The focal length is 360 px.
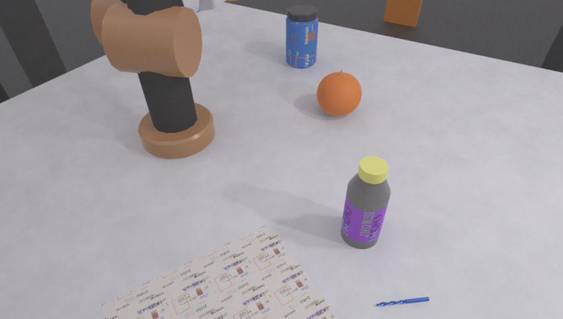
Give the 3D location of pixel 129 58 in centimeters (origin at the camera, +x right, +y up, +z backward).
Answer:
(-20.0, 13.3, -47.1)

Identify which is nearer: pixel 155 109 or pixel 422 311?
pixel 422 311

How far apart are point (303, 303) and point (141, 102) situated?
502 millimetres

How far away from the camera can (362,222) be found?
405 millimetres

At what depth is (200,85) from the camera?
740mm

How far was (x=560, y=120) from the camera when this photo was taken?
63.1cm

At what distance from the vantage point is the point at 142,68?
1.582ft

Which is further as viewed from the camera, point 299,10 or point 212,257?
point 299,10

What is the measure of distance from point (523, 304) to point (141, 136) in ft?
1.790

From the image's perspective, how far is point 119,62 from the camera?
0.481 meters

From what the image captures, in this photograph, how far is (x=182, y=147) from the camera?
1.814 ft

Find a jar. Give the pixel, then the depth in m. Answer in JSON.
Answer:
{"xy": [301, 36], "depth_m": 0.734}

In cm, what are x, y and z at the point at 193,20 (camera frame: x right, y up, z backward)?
(-12.2, 19.2, -49.5)

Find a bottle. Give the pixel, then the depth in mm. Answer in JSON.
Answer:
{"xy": [366, 203], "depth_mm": 385}

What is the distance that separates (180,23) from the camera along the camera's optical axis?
18.06 inches

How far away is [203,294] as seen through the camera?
396 mm

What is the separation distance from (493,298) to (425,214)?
123 millimetres

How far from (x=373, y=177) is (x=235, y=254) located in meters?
0.191

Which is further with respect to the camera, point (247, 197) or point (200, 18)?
point (200, 18)
